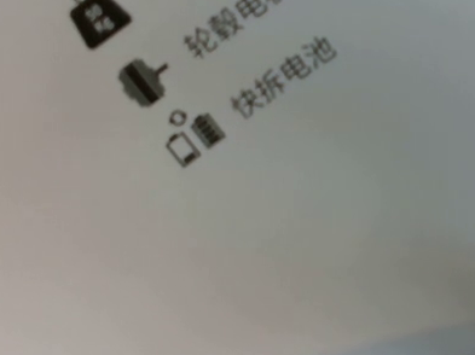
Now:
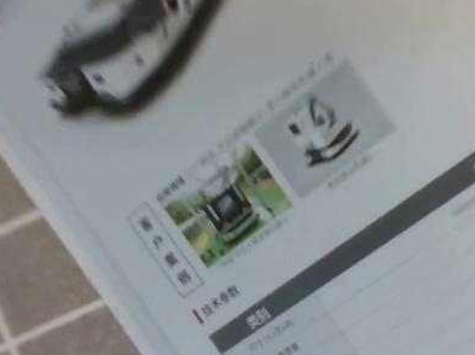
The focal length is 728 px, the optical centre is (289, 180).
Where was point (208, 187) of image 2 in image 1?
out of view
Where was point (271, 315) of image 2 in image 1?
out of view
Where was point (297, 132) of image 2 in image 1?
out of view
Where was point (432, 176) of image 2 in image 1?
out of view
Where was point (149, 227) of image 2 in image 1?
out of view
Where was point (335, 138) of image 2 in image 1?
out of view
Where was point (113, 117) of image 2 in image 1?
out of view
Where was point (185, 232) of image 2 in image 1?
out of view
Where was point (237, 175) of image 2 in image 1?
out of view
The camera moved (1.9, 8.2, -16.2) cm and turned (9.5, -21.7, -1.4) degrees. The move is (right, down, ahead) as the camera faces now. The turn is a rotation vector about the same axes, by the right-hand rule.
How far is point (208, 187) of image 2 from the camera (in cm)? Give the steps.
Match in image 1: out of view, so can't triangulate
Depth by eye ≈ 25.3 cm
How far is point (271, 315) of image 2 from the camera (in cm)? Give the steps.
Match in image 1: out of view, so can't triangulate
Depth by eye ≈ 25.5 cm
